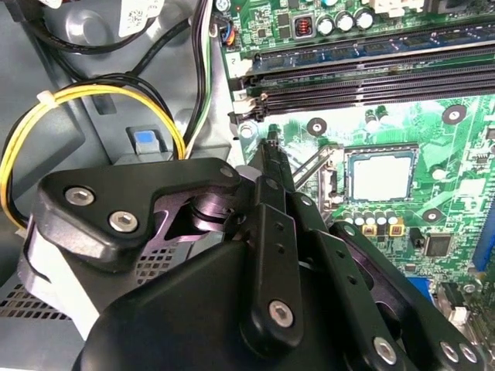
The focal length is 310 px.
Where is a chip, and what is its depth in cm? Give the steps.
Pixel: (437, 247)
Opposite edges: (426, 245), (449, 245)
Span in pixels = 449 - 426 = 23 px
Actual span ~ 1.6 cm
Distance from the camera = focal length * actual span / span in pixels = 310 * 1.6 / 23 = 21.6 cm
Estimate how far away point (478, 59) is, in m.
0.152
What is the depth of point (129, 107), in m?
0.209
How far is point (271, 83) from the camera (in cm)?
17.5
